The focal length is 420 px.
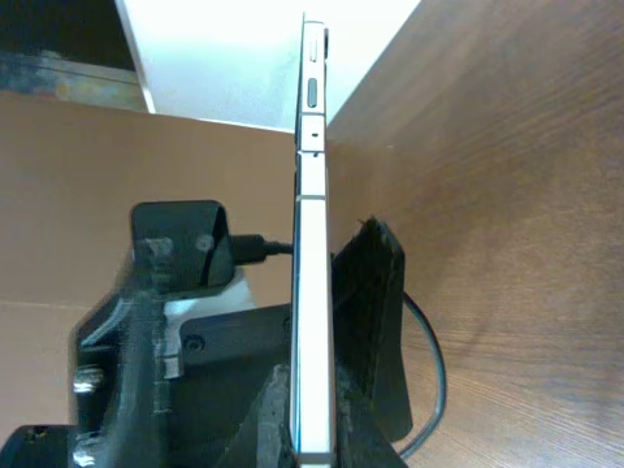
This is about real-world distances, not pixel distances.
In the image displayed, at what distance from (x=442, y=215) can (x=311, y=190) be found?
33.9cm

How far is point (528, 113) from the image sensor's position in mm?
308

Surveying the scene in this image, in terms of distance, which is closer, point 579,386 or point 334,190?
point 579,386

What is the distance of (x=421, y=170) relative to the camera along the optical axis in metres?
0.461

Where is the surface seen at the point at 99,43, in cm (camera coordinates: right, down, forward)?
(-44.4, -39.9, 88.4)

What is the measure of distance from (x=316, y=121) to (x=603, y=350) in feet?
0.732

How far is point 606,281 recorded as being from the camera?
23.3 centimetres

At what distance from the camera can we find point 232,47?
64.9cm

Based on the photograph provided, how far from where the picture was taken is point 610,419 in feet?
0.728

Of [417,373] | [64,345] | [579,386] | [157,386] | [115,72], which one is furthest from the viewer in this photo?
[115,72]

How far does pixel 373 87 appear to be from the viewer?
0.637m

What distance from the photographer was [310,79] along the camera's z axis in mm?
115

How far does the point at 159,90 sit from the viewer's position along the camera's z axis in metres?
0.801

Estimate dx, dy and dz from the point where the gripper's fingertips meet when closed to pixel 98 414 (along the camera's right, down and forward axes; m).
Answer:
(-0.067, 0.021, 0.035)

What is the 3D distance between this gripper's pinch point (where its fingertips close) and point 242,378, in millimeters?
68

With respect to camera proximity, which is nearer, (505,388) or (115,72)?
(505,388)

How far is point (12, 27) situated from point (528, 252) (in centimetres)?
106.6

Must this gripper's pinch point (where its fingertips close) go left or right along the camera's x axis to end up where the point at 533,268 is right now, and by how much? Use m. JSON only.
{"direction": "right", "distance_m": 0.151}

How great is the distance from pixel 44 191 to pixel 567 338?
0.871 meters

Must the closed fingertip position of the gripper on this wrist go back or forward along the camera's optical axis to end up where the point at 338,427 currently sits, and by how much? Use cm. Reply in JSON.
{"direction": "back", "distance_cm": 2.9}

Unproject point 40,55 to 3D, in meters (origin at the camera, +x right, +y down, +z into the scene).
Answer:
(-0.582, -0.385, 0.909)

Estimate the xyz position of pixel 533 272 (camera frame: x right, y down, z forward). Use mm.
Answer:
(153, 26, 287)

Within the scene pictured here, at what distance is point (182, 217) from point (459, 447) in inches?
11.71

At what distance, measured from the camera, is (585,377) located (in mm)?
239

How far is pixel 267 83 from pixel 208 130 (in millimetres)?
206

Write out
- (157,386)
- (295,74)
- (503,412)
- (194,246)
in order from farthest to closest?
1. (295,74)
2. (503,412)
3. (194,246)
4. (157,386)

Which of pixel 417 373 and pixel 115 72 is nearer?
pixel 417 373
